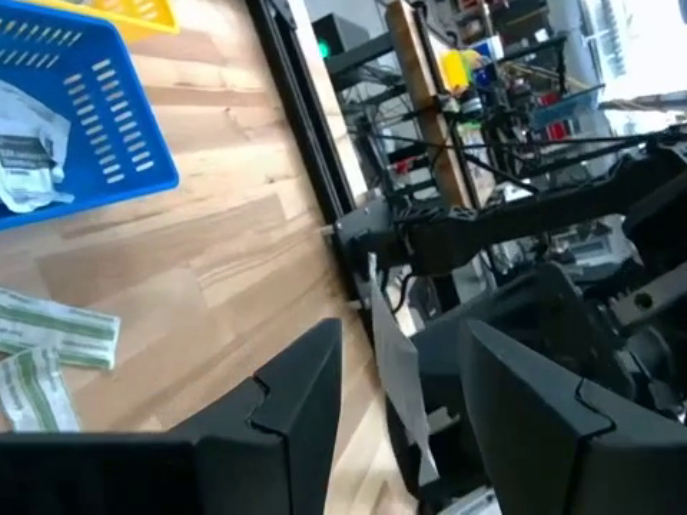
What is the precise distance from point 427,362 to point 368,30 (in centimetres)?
246.1

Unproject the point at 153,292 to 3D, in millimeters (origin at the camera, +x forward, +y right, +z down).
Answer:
(352, -142, 27)

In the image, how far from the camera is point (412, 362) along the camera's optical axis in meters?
0.144

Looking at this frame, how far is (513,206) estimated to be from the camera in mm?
526

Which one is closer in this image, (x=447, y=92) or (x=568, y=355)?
(x=568, y=355)

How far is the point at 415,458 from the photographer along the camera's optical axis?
0.234m

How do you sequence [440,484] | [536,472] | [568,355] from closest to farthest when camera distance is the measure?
[536,472], [568,355], [440,484]

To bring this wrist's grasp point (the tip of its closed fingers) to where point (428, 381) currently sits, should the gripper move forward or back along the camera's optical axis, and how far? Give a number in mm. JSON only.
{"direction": "forward", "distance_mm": 43}

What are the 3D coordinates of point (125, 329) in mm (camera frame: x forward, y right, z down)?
(323, -150, 50)

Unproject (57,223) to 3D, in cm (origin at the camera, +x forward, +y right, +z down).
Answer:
(30.0, -18.2, -2.1)

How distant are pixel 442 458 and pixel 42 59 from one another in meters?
0.338

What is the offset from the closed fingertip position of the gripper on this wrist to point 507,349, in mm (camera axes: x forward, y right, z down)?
(-26, 16, -3)

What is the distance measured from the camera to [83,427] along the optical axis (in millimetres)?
281

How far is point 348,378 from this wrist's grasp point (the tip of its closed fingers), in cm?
47.9

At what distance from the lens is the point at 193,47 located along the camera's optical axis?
1.528ft

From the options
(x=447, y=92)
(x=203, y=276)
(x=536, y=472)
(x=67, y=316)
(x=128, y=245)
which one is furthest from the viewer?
(x=447, y=92)

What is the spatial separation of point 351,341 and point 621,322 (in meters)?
0.453

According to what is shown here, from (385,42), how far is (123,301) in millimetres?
1472

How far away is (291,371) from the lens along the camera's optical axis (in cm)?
7.5

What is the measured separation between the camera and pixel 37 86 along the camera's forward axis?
305 millimetres

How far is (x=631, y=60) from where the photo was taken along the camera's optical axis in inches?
149.25

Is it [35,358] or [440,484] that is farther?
[35,358]

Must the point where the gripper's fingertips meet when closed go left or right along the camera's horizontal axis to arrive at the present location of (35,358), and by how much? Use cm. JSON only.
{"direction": "left", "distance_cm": 18.7}

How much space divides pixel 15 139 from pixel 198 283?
0.164 metres

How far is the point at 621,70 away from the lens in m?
3.826

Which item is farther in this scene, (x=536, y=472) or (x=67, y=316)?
(x=67, y=316)

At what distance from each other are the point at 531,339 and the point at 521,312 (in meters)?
0.011
